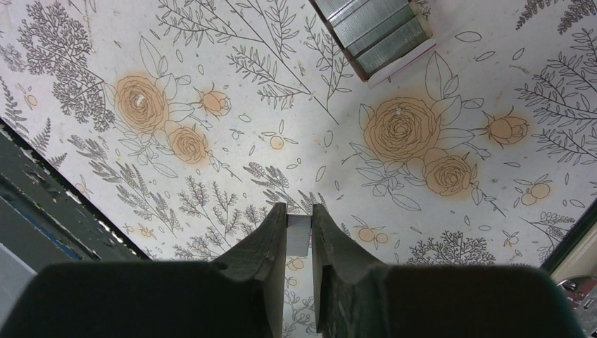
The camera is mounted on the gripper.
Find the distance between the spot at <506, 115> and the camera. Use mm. About 165 millimeters
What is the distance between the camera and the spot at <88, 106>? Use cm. About 21.6 centimeters
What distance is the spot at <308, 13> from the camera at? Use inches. About 6.4 inches
